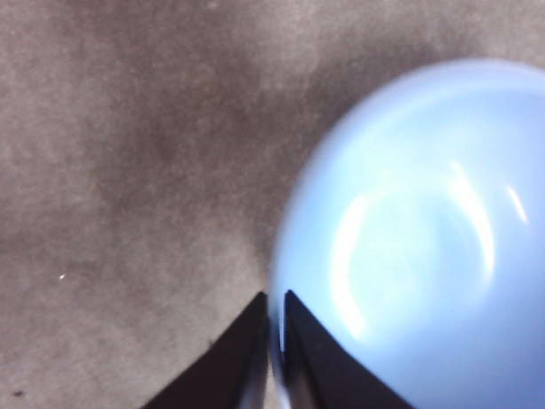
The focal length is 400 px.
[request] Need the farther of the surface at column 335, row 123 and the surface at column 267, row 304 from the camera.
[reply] surface at column 335, row 123
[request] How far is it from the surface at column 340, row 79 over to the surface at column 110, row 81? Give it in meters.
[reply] 0.092
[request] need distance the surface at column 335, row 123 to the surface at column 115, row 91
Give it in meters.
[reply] 0.089
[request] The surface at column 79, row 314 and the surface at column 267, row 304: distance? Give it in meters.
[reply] 0.087
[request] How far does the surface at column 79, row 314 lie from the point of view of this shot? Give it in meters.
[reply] 0.157
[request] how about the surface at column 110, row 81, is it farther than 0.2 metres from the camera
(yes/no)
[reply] No.
